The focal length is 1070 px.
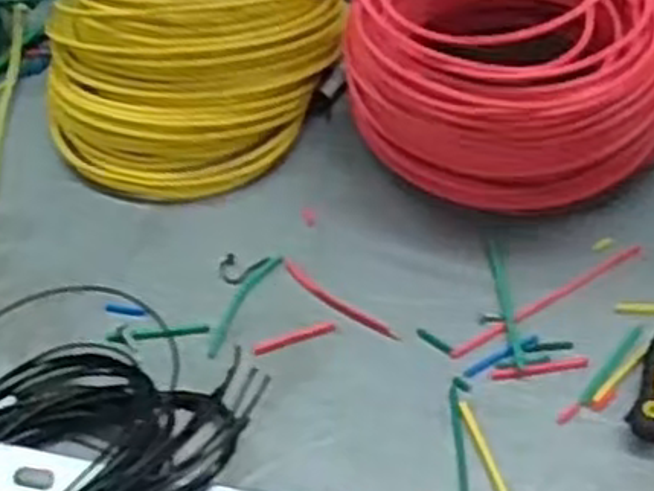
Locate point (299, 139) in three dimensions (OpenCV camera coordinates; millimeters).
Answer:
(-17, -65, 660)

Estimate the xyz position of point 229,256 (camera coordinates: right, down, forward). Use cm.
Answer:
(-5.4, 0.6, 59.1)

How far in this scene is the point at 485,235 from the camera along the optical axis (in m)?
0.605

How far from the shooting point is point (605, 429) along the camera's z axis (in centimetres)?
51.3

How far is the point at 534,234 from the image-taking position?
60.6 cm

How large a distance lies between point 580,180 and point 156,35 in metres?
0.267

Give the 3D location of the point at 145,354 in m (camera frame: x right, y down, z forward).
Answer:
(-0.093, 0.056, 0.545)

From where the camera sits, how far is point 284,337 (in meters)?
0.548

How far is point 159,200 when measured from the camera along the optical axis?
0.624 meters

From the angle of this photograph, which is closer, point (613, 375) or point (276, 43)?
point (613, 375)

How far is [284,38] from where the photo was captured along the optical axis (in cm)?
66.9

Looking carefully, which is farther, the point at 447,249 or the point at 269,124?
the point at 269,124

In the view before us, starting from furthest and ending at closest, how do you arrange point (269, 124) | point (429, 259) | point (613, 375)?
point (269, 124)
point (429, 259)
point (613, 375)

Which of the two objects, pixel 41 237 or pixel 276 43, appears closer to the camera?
pixel 41 237

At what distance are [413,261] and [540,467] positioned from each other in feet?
0.459

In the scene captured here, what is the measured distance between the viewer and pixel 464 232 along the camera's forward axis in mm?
608

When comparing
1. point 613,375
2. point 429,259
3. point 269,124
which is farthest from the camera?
point 269,124

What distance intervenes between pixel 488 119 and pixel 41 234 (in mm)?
256

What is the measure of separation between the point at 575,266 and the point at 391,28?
0.535 ft

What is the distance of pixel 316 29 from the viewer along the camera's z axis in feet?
2.208

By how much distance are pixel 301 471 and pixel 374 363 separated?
0.075 meters

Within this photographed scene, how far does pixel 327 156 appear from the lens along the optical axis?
652mm

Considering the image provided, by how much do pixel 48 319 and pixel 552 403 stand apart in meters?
0.261
